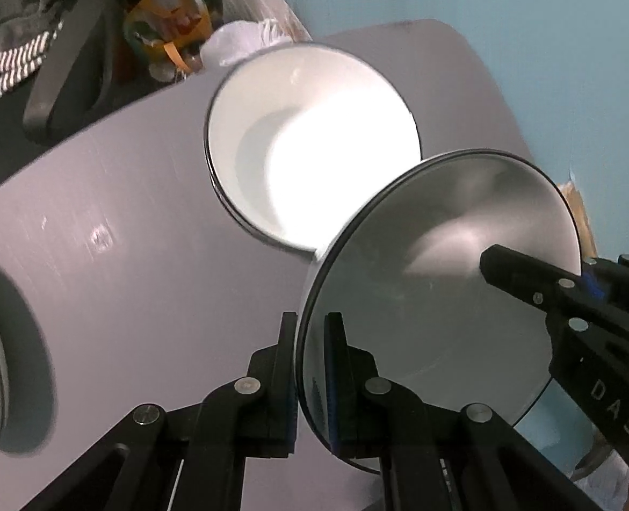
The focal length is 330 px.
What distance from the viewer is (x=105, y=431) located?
0.576ft

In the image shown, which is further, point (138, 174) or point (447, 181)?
point (138, 174)

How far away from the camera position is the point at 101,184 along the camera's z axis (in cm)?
18.8

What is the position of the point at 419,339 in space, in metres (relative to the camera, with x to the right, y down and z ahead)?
(0.046, 0.038, 0.137)

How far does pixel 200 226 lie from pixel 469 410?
0.603ft

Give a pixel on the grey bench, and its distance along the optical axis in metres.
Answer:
(123,261), 0.190 metres

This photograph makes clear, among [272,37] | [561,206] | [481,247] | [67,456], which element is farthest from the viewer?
[272,37]

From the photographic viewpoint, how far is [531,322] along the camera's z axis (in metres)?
0.12

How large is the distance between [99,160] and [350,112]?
175 mm

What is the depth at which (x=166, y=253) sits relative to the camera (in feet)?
0.65

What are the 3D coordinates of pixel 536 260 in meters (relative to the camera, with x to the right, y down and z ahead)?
(0.085, 0.003, 0.106)

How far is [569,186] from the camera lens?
0.24 metres

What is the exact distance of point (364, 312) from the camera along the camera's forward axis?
13.3 centimetres

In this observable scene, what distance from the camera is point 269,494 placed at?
0.651 ft

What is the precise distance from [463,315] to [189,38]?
0.76 metres

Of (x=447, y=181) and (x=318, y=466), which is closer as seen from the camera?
(x=447, y=181)

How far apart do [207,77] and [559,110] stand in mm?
310

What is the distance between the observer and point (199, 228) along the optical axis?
0.20 metres
